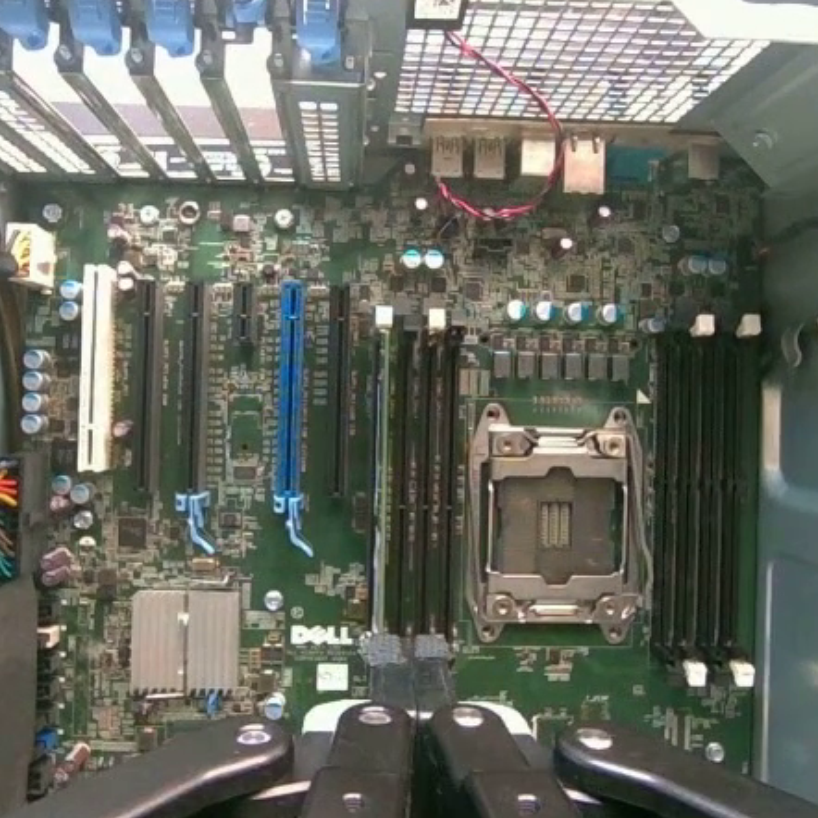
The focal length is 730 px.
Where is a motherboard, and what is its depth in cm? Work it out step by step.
Position in the image: (335, 421)
Edge pixels: (53, 470), (754, 464)
Size in the image = √((754 − 53)² + (470 − 464)²) = 701 px
Real size ≈ 31.0 cm
Distance from the camera = focal length × real size / size in the image = 730 × 31.0 / 701 = 32.3 cm
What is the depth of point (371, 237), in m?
0.323
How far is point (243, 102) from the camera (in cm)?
23.2
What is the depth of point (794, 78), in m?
0.226
